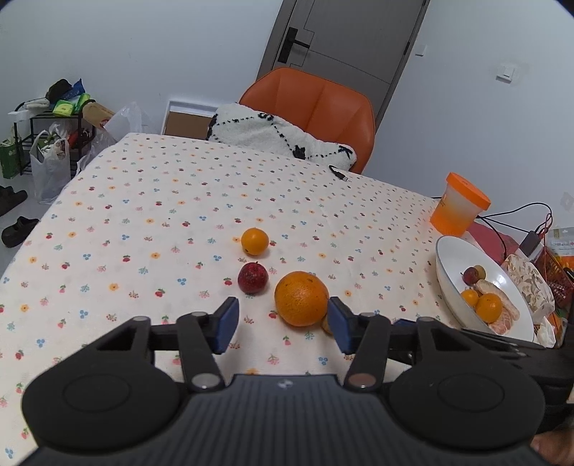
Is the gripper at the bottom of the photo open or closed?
Open

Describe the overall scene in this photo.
A black gripper reaches over a table with a white cloth covered in small coloured dots, where several round, fruit-like items in orange and dark red are lying. On the right are a white dish holding more items, an orange cup-like container and some wires. Behind the table are an orange chair with a black-and-white cloth, a grey door and a small rack with bags.

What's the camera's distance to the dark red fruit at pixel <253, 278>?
8.1 inches.

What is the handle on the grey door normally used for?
Opening and closing the door

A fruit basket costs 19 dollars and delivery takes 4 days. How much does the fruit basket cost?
The fruit basket costs 19 dollars.

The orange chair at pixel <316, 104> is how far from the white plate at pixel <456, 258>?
29.4 inches.

